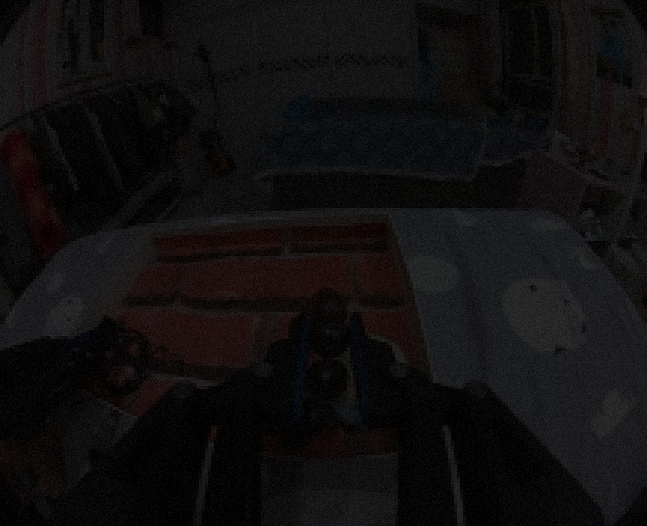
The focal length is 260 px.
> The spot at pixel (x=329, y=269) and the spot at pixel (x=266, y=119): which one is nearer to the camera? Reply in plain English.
In the comparison between the spot at pixel (x=329, y=269) and the spot at pixel (x=266, y=119), the closer to the camera is the spot at pixel (x=329, y=269).
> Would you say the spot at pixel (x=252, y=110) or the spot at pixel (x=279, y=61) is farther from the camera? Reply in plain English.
Depth comparison of the spot at pixel (x=252, y=110) and the spot at pixel (x=279, y=61): the farther is the spot at pixel (x=252, y=110).
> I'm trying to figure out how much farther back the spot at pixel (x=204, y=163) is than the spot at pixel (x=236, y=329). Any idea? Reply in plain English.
The range offset of the spot at pixel (x=204, y=163) beyond the spot at pixel (x=236, y=329) is 2.47 m.
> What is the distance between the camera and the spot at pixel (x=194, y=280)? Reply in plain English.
The estimated depth of the spot at pixel (x=194, y=280) from the camera is 0.27 m.
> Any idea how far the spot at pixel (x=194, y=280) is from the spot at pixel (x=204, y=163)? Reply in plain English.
Straight-line distance, the spot at pixel (x=194, y=280) to the spot at pixel (x=204, y=163): 2.96 m.
